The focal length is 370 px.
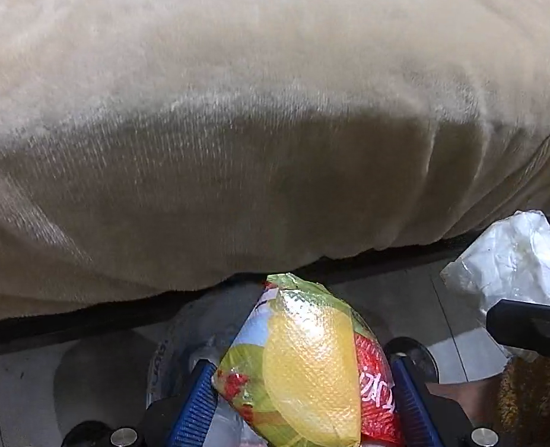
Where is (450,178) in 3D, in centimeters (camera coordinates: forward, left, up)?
(19.7, -10.2, 2.9)

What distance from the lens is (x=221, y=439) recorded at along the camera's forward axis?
1.362 feet

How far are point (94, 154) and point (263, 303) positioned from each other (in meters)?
0.080

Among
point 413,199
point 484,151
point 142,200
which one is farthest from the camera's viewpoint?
point 413,199

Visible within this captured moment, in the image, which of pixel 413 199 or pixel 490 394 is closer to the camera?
pixel 413 199

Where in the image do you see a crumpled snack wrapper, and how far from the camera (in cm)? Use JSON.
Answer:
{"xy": [311, 386], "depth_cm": 9.6}

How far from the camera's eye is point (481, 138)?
175 millimetres

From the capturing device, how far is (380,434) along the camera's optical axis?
0.091 metres

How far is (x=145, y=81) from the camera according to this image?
11.5 centimetres

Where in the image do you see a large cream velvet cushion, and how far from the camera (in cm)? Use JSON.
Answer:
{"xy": [216, 89], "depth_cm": 12.3}

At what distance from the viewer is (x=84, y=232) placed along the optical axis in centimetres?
14.5

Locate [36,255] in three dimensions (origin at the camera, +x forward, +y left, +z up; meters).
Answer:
(0.140, 0.108, -0.010)

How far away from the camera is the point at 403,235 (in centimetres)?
25.9

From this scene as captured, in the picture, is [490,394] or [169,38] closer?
[169,38]

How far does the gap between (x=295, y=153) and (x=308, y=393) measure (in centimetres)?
9.4

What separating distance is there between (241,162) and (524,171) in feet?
0.680

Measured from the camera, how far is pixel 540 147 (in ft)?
0.656

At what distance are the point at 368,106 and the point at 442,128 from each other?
0.046 metres

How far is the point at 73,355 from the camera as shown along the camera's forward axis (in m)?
0.462
